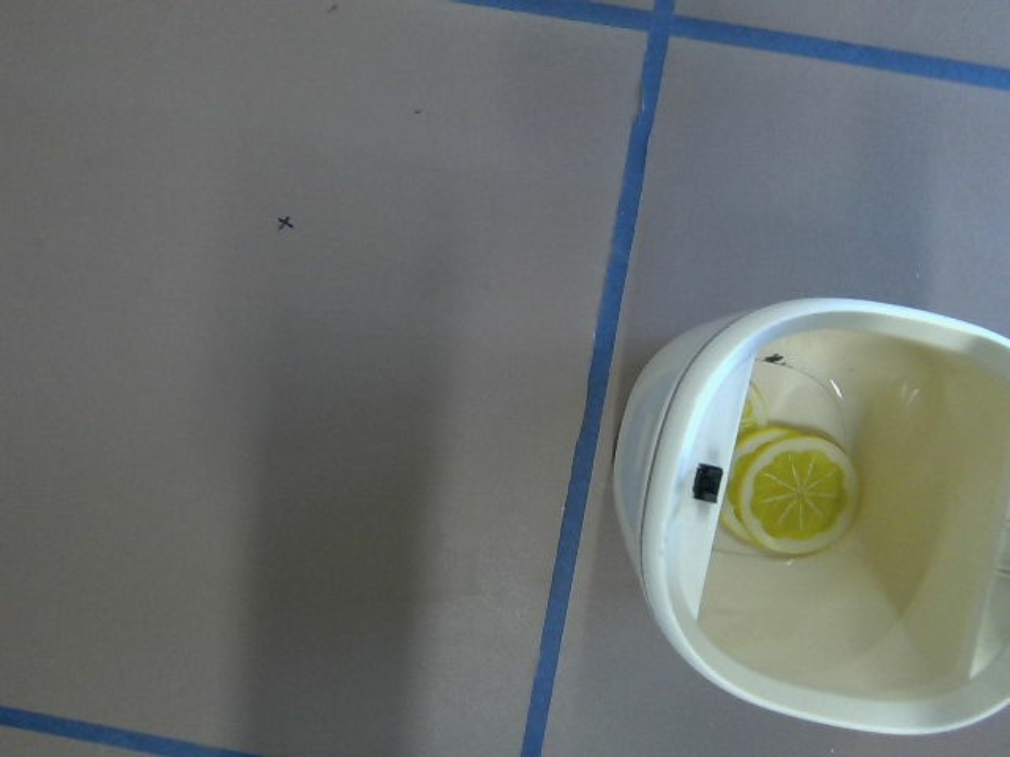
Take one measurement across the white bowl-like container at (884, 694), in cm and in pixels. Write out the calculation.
Actual span ≈ 13.2 cm
Edge pixels: (811, 300), (811, 721)
Apparent span = 721 − 300 = 421 px
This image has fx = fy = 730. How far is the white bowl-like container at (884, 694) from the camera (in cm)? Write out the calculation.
Depth = focal length × actual span / apparent span = 730 × 13.2 / 421 = 22.9 cm
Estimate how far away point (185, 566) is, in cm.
37.0
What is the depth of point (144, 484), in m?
0.369
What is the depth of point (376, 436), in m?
0.365
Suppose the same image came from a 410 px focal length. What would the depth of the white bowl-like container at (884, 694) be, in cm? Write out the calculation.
Depth = focal length × actual span / apparent span = 410 × 13.2 / 421 = 12.9 cm
